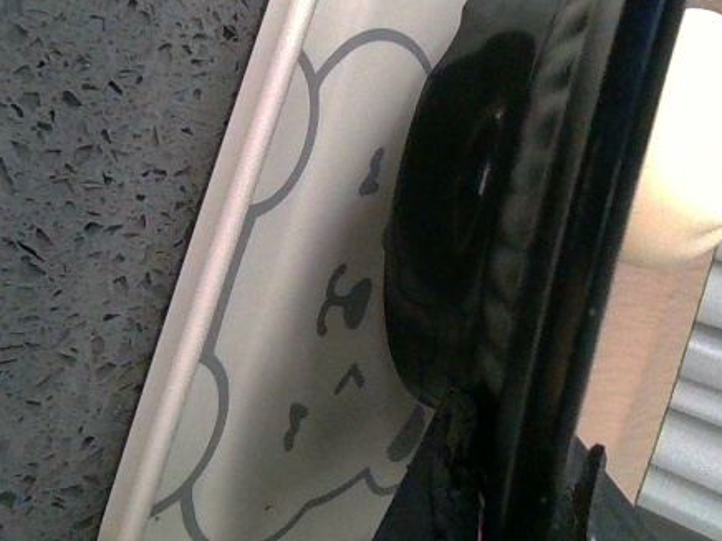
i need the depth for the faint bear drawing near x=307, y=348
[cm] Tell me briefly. 13.5 cm or so.
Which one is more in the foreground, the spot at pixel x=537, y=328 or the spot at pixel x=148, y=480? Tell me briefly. the spot at pixel x=537, y=328
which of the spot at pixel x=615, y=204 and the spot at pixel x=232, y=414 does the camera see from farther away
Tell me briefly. The spot at pixel x=232, y=414, it's more distant.
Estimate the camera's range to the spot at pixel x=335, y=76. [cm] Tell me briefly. The depth is 11.8 cm.
